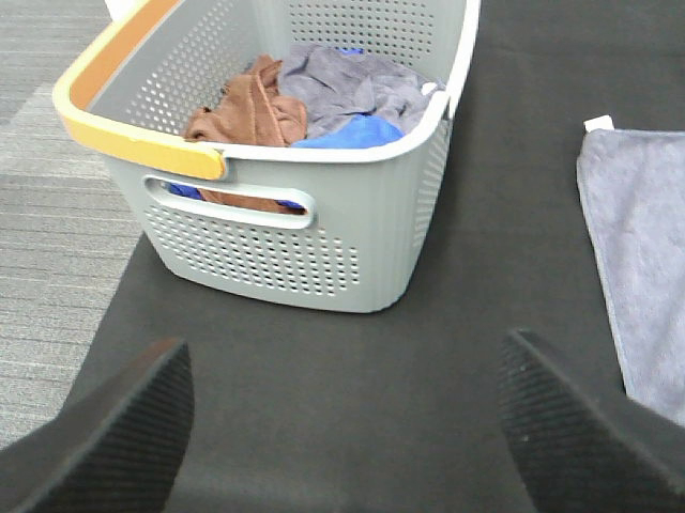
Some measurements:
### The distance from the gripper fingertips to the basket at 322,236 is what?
About 9.5 in

